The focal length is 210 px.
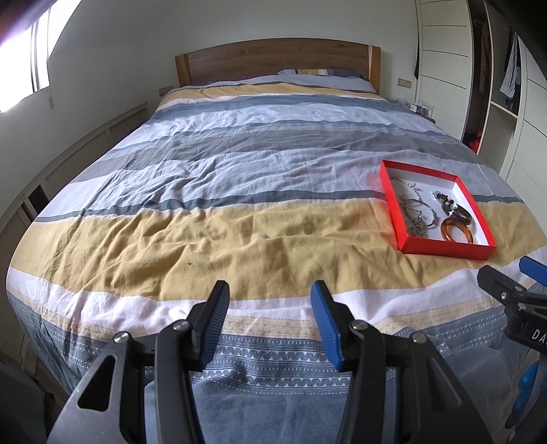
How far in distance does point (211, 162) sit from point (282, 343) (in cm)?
41.4

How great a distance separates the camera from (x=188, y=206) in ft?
1.122

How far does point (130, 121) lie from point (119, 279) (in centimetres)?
196.4

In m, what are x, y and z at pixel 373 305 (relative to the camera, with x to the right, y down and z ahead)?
(0.110, 0.080, 0.194)

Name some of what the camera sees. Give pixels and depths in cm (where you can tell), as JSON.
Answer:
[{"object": "window", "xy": [20, 71]}, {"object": "striped duvet", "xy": [239, 191], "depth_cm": 36.2}, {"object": "wooden headboard", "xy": [273, 57], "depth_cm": 134.5}]

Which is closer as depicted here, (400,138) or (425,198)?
(425,198)

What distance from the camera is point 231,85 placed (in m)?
1.255

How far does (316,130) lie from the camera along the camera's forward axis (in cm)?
57.6

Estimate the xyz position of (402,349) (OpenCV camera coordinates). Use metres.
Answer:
(0.052, 0.047, 0.060)

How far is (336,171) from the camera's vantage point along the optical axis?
39.6 centimetres

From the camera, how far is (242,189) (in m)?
0.365

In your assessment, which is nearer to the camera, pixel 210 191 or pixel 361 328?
pixel 361 328

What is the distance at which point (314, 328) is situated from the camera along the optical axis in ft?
0.548

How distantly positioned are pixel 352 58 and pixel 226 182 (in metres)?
1.869

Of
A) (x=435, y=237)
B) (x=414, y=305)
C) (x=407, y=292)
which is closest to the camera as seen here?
(x=414, y=305)

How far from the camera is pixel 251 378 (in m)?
0.140

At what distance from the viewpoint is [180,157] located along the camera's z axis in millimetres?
495
